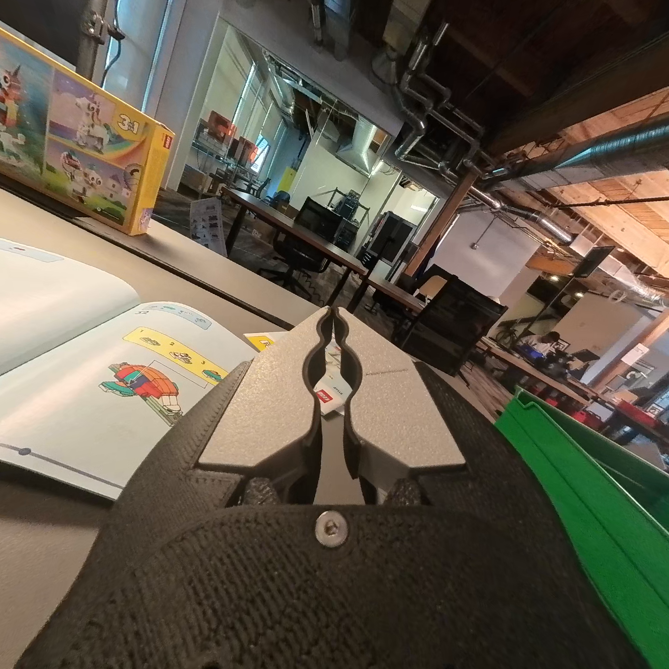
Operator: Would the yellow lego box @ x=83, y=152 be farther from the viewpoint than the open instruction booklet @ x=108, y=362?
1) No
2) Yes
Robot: 2
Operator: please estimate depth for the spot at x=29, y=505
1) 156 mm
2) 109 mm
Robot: 2
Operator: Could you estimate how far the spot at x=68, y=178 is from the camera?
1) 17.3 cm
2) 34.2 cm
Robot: 2
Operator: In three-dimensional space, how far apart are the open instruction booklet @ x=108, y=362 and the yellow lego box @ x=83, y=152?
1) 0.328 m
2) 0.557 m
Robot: 1
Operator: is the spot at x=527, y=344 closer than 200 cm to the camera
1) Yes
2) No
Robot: 2
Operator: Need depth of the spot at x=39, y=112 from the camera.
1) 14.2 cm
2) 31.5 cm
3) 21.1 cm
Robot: 2
